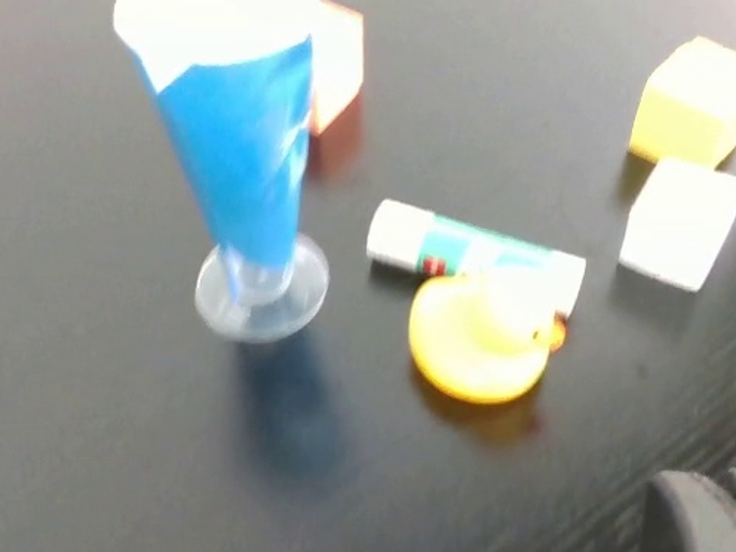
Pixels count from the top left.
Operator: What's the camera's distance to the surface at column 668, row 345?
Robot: about 337mm
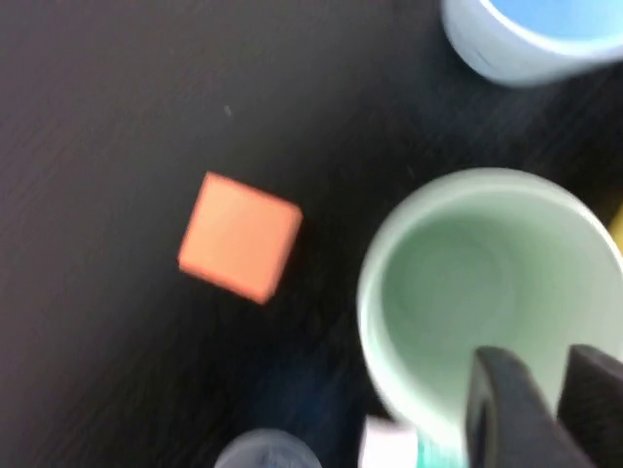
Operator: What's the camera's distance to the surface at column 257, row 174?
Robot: about 279mm
